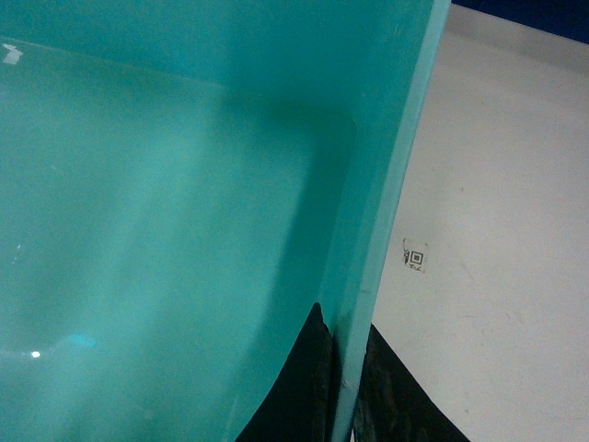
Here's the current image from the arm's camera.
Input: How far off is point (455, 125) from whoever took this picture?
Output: 28.6 centimeters.
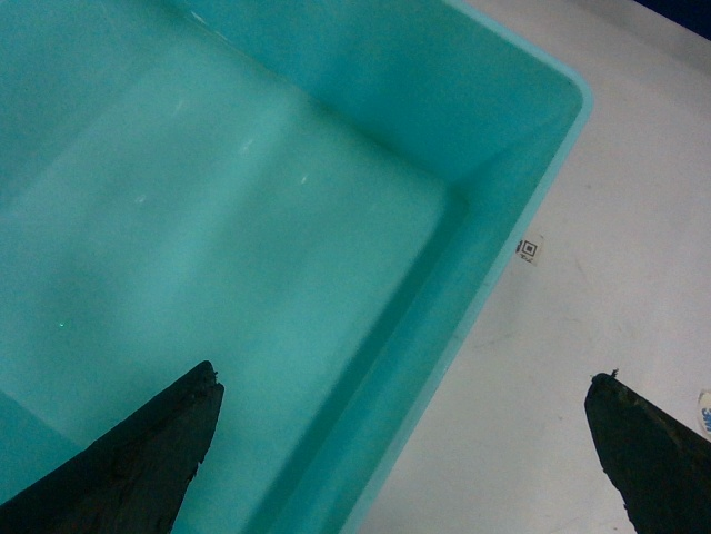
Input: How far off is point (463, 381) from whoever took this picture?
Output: 23.7 centimeters.
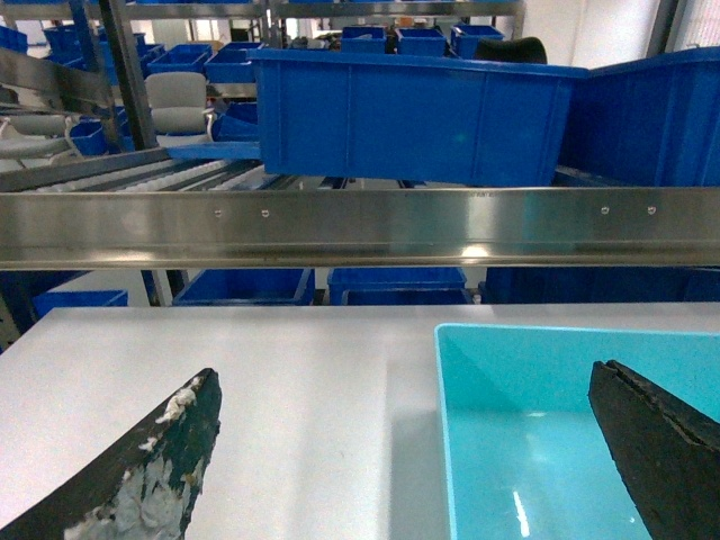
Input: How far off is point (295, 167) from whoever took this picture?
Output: 69.5 centimeters.
